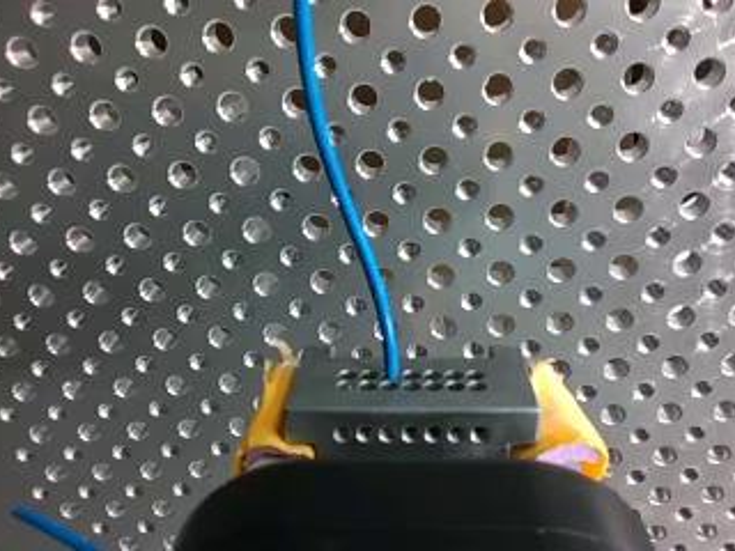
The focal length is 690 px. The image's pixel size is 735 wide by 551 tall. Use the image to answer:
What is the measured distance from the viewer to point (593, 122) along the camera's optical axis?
0.680ft

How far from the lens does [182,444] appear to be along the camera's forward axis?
274mm

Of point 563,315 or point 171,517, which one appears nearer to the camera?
point 563,315

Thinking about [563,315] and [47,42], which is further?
[563,315]

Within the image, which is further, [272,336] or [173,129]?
[272,336]

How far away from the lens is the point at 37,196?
9.16 inches

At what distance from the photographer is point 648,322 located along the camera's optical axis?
233mm

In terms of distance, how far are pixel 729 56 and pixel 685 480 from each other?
159mm

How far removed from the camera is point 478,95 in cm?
20.6

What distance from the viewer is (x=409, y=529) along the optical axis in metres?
0.073

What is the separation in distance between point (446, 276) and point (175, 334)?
0.326 ft

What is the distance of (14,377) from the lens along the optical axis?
0.874ft

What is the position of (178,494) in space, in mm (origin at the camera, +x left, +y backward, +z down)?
(78, -287, 90)

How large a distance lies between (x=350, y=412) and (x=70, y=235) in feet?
0.537

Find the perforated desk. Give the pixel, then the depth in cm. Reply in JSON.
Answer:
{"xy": [658, 230], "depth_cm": 22.3}

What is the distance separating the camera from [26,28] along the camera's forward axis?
210 millimetres

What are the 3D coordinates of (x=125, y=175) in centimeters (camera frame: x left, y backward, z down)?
(7.9, -23.2, -3.3)

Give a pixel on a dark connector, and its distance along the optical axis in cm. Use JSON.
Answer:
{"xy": [412, 398], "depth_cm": 11.4}

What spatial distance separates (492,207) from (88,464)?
19.1 cm
